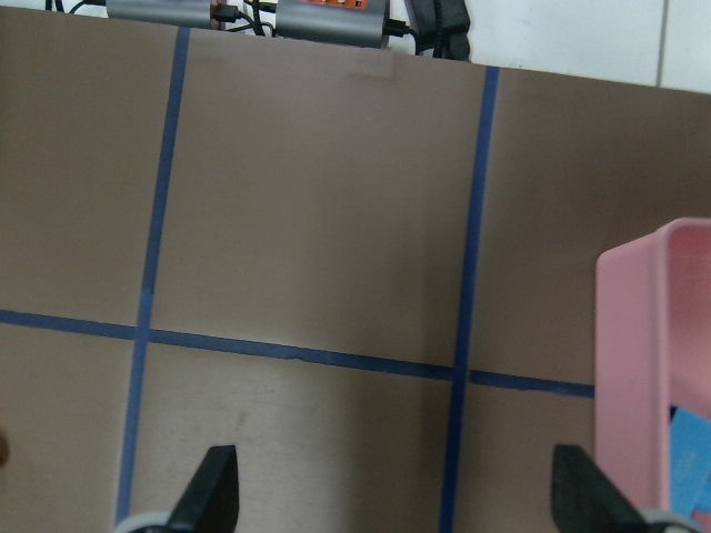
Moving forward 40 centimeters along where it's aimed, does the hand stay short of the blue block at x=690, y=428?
no
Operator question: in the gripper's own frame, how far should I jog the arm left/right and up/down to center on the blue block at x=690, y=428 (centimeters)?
22.7 centimeters right, 8.2 centimeters down
